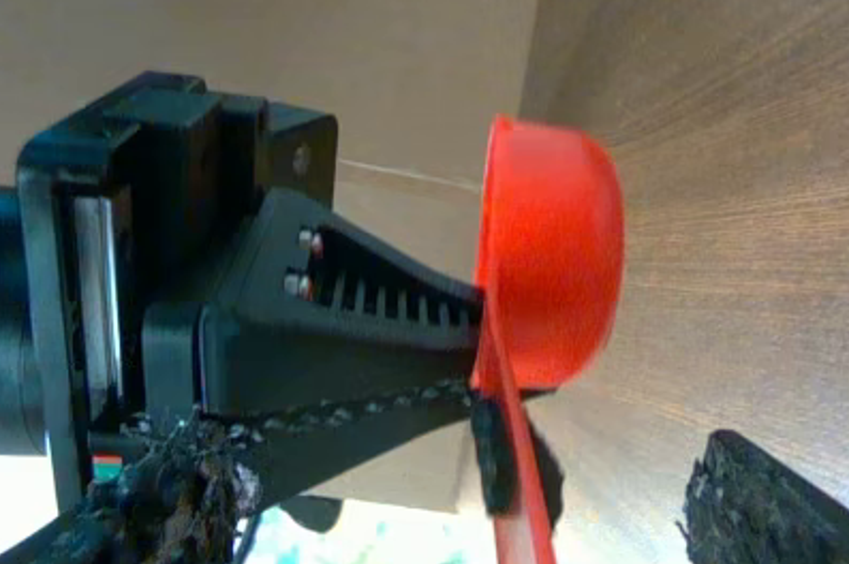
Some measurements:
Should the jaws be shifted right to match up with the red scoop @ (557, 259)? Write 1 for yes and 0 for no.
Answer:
1
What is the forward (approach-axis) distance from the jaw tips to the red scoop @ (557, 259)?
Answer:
50 millimeters
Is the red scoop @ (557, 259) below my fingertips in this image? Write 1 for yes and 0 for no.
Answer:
0
